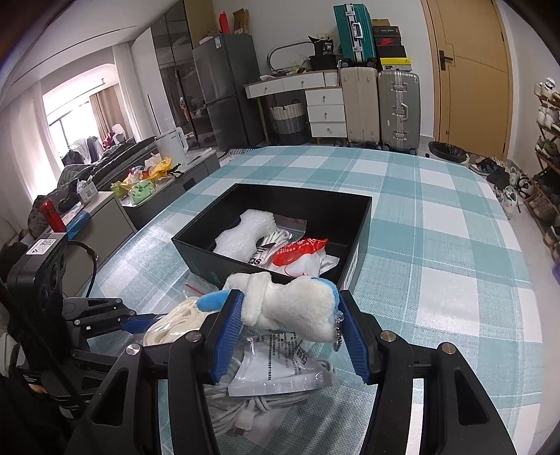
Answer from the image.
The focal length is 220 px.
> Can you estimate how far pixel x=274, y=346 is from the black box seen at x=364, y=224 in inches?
5.1
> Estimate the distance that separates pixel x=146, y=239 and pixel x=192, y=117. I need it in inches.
113.6
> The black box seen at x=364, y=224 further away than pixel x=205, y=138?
no
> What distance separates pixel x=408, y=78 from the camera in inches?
42.9
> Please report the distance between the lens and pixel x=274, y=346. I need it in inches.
6.3
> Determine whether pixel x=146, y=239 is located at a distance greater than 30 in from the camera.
no
